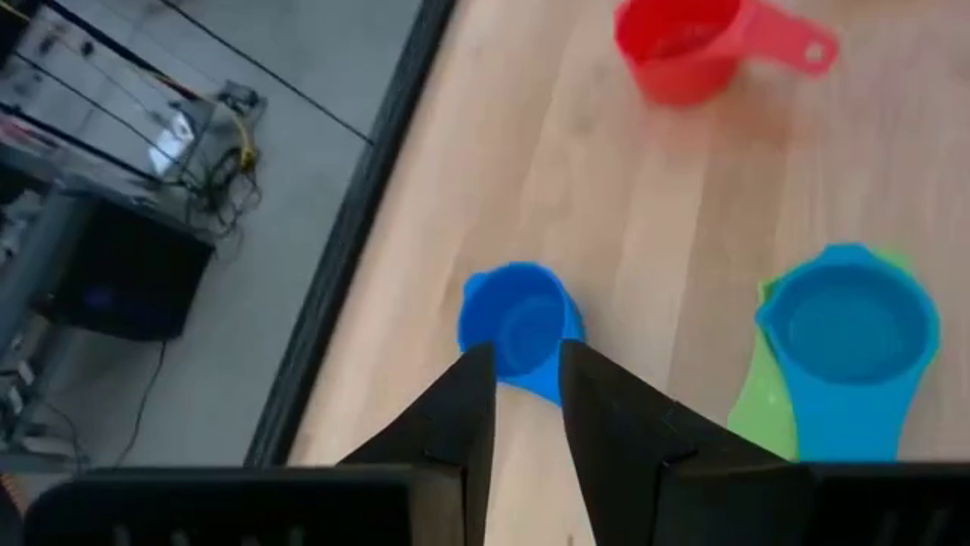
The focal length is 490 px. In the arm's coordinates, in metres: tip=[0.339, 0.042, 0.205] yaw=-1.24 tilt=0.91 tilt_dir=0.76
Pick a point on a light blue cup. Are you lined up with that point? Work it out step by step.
Light blue cup: at (846, 317)
Going straight down, the gripper lands at: (683, 457)
Offset right in the picture ≈ 0.092 m
Offset up in the picture ≈ 0.059 m
Picture right, in the arm's axes = (cos(yaw), sin(yaw)) = (cos(-1.24), sin(-1.24)) = (0.325, -0.946)
Picture up, in the arm's axes = (-sin(yaw), cos(yaw)) = (0.946, 0.325)
Move = offset right * picture right + offset up * picture up = 0.092 * (0.325, -0.946) + 0.059 * (0.946, 0.325) = (0.086, -0.068) m
New position = tip + move = (0.339, 0.042) + (0.086, -0.068) = (0.425, -0.026) m
Length of the move = sqrt(0.086^2 + (-0.068)^2) = 0.110 m
Lined up (within 0.02 m)? 0.110 >= 0.02, so no
